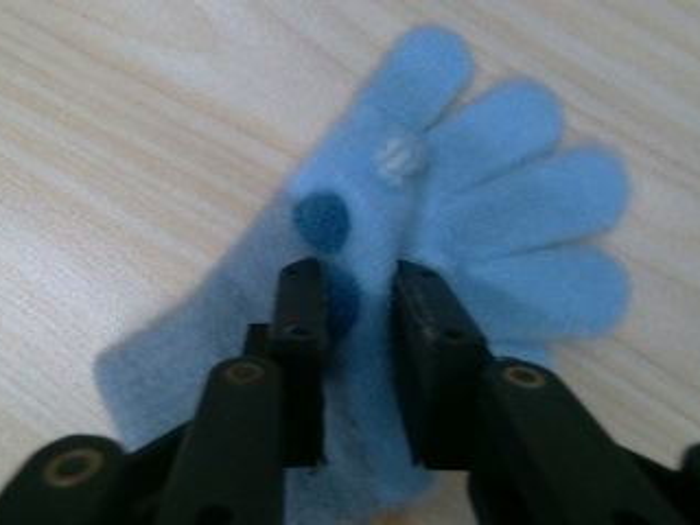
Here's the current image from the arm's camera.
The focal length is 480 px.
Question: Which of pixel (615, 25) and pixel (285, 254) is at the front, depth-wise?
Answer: pixel (285, 254)

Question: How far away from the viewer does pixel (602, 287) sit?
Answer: 3.8 inches

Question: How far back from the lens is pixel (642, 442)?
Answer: 4.5 inches

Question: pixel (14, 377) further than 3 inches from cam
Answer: yes

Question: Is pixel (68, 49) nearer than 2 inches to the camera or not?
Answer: no

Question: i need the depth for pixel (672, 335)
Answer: 4.6 inches

